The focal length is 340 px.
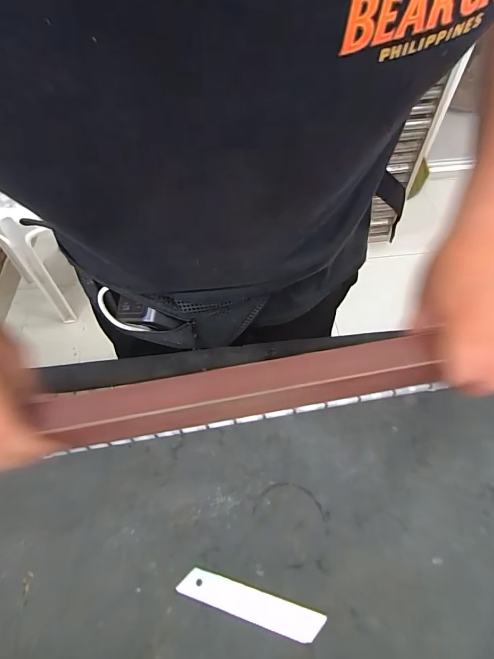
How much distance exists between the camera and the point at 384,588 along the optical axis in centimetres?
25.0

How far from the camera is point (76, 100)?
0.137 meters

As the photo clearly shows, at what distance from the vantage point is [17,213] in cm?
103.5

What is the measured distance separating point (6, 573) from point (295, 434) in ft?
0.841

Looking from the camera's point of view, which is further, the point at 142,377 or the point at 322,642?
the point at 142,377

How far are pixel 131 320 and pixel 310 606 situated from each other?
0.929 feet

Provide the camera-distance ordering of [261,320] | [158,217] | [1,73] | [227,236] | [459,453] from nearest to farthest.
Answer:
[1,73]
[158,217]
[227,236]
[459,453]
[261,320]

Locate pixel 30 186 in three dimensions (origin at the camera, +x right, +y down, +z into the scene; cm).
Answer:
(-11.3, -7.5, 17.7)

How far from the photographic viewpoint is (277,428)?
32.1cm

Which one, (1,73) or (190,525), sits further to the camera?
(190,525)

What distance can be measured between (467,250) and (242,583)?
32.1 cm

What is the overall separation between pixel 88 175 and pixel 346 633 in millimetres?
332

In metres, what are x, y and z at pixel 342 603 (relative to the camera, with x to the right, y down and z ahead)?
(0.070, 0.200, 0.247)

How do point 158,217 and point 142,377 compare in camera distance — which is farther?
point 142,377

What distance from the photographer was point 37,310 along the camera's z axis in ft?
4.894

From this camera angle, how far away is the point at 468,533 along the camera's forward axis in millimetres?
266

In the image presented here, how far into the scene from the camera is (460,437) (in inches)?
12.15

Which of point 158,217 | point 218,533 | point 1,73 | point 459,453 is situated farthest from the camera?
point 459,453

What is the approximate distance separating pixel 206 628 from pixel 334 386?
0.202 metres

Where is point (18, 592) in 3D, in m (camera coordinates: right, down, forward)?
(-0.174, 0.201, 0.259)

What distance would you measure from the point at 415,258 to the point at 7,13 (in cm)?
57.5

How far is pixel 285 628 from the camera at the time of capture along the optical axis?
0.242 m

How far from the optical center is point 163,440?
0.318m
